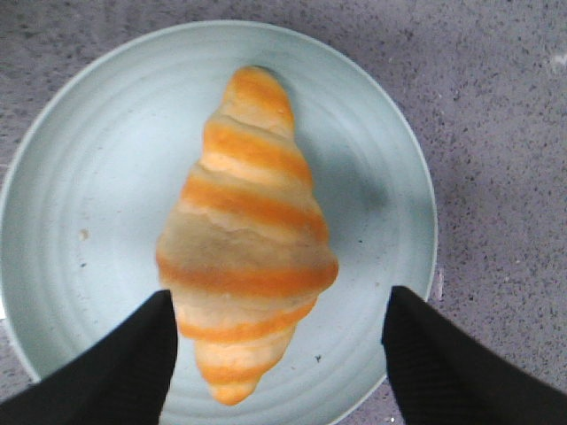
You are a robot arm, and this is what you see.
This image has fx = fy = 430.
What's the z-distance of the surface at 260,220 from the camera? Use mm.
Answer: 180mm
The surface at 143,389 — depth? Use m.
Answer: 0.088m
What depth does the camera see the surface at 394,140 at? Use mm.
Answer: 225mm
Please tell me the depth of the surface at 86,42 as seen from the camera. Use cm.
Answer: 20.0cm
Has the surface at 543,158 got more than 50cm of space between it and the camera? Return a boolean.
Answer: false
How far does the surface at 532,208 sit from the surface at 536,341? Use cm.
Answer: 8.6cm
